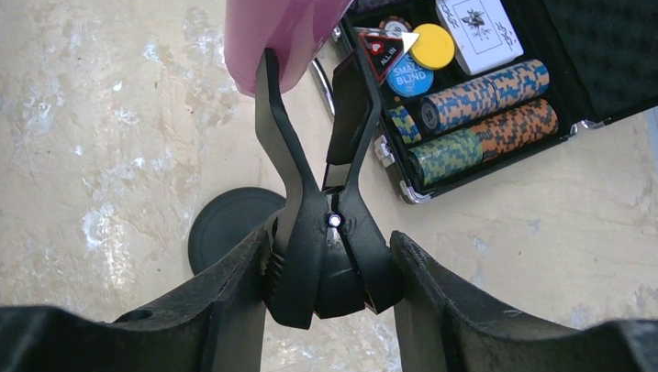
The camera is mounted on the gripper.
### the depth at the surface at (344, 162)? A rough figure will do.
Roughly 12 cm

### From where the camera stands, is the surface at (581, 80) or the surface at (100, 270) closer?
The surface at (100, 270)

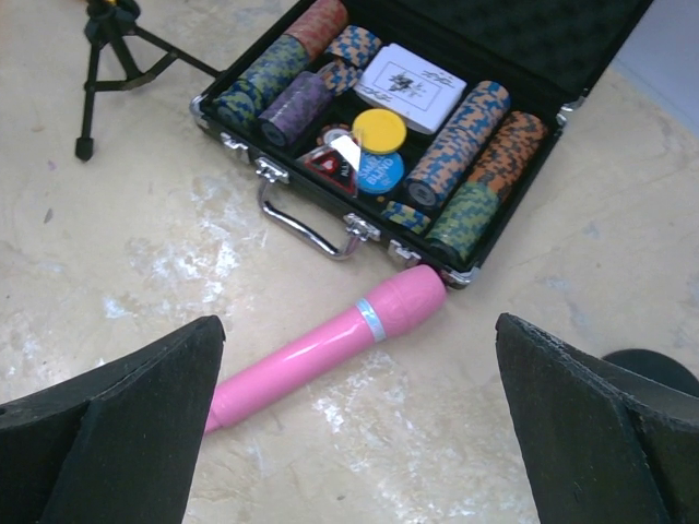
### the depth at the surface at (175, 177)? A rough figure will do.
Roughly 45 cm

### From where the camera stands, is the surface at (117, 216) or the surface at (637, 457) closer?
The surface at (637, 457)

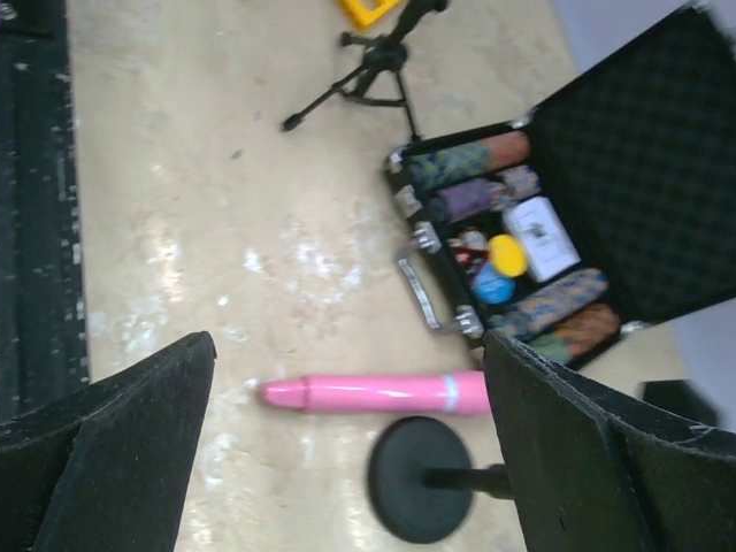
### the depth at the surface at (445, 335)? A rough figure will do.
Roughly 52 cm

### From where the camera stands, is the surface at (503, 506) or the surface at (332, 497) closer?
The surface at (332, 497)

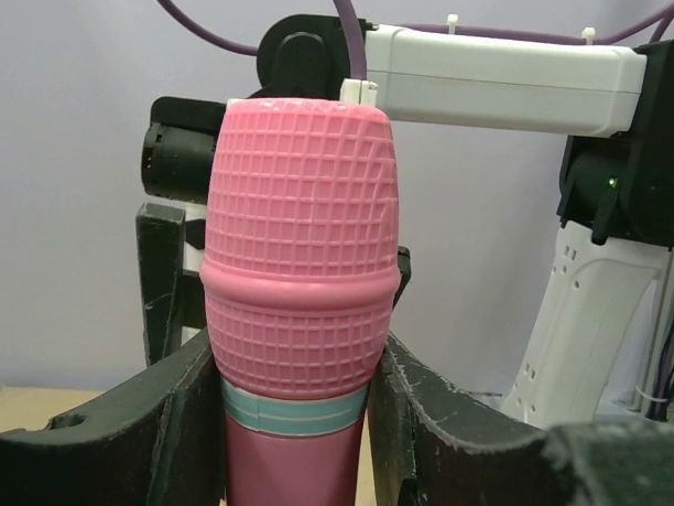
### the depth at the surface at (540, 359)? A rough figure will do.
Roughly 40 cm

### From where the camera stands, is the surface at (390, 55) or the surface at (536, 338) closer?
The surface at (390, 55)

